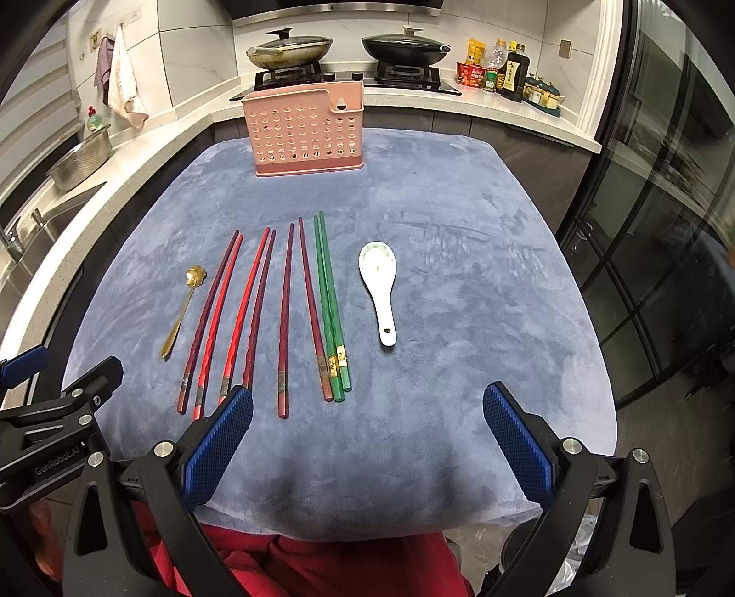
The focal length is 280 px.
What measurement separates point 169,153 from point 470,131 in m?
0.844

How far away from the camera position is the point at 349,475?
18.8 cm

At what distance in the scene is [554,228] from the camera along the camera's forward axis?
1.001m

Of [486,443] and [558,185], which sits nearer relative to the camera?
[486,443]

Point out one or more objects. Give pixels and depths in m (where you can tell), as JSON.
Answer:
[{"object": "glazed door", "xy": [665, 229]}, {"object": "blue cloth", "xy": [459, 299], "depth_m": 0.284}, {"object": "gas hob", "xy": [348, 77]}]

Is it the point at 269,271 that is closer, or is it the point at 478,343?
the point at 478,343

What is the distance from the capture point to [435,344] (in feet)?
0.831

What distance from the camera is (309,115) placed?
0.345 m

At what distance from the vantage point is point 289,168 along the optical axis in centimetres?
42.1

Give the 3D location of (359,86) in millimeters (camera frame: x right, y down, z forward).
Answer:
(-15, -356, 353)

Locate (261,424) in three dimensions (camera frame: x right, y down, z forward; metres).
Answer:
(-0.089, 0.095, 0.209)

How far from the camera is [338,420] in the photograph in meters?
0.214

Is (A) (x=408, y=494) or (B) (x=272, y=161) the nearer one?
(A) (x=408, y=494)

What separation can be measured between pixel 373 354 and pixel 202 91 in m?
1.150

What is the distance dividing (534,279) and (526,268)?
0.70 inches

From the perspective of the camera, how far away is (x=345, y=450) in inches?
7.87

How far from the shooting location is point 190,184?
17.03 inches

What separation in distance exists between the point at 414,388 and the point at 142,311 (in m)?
0.326
